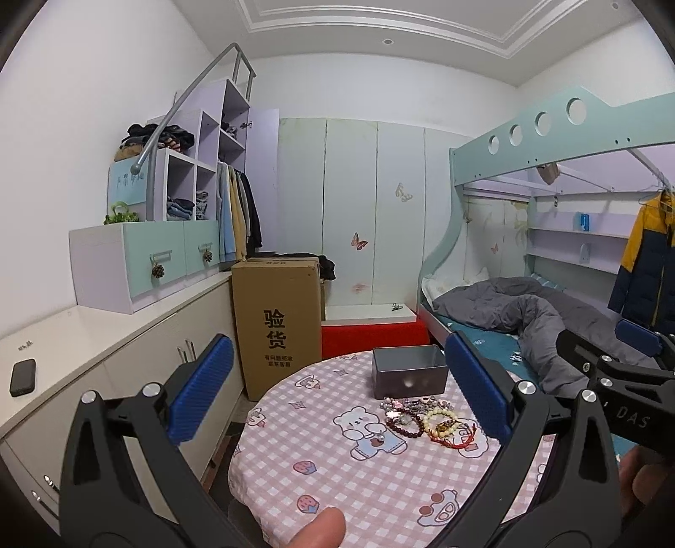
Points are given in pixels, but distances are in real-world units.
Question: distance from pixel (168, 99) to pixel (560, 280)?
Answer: 321 cm

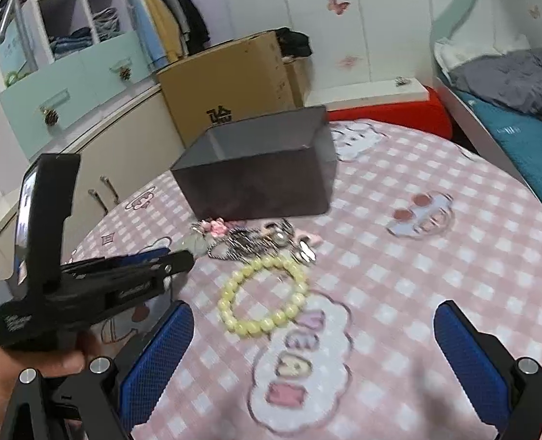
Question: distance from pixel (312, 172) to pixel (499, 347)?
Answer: 19 cm

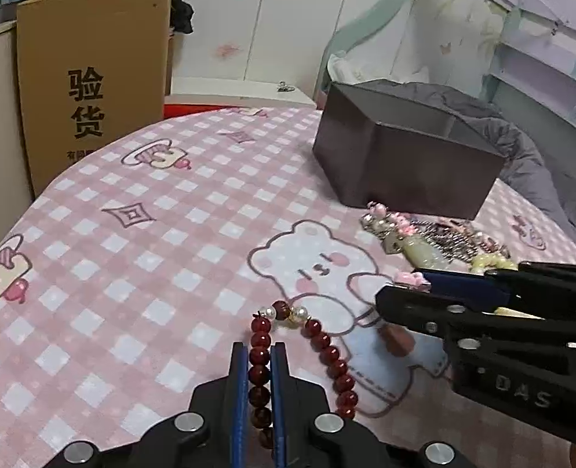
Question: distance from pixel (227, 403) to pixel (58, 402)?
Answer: 8 cm

